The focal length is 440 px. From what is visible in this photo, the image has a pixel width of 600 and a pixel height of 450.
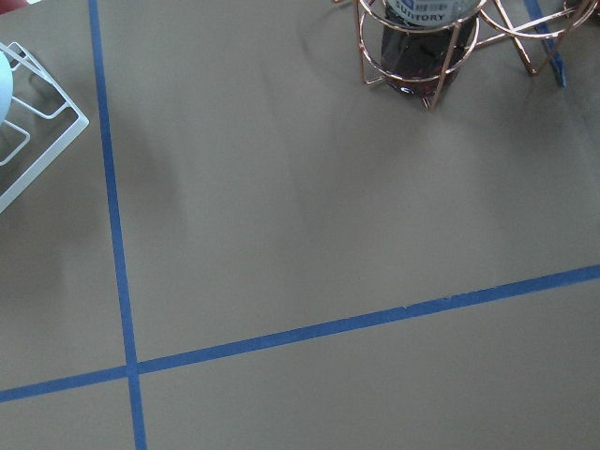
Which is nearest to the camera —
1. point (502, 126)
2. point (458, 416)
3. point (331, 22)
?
point (458, 416)

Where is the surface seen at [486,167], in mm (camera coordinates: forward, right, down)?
(349, 149, -48)

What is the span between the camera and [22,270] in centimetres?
41.0

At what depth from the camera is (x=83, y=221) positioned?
0.41 metres

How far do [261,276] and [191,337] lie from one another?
0.08 meters

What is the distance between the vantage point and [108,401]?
14.58 inches

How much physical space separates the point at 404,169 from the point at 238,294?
17.4 centimetres

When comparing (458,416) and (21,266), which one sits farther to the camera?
(21,266)

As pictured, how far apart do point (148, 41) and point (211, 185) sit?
6.66 inches

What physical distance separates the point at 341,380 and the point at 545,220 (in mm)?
199

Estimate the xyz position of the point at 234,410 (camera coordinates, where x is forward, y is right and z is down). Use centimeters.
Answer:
(35.0, -5.3, 14.6)

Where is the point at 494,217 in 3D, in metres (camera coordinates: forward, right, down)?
(0.341, 0.151, -0.008)

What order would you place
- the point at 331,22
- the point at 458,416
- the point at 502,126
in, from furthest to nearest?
the point at 331,22
the point at 502,126
the point at 458,416

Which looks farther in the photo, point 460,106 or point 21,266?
point 21,266

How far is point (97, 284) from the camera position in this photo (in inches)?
15.48

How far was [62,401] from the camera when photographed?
0.38m

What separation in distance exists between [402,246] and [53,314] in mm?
316

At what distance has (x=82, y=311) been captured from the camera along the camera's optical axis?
0.39 m

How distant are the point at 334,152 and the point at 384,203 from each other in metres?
0.06

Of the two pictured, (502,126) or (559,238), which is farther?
(502,126)

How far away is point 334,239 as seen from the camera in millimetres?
361

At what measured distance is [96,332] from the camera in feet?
1.26

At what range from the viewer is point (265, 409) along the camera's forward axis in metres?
0.34
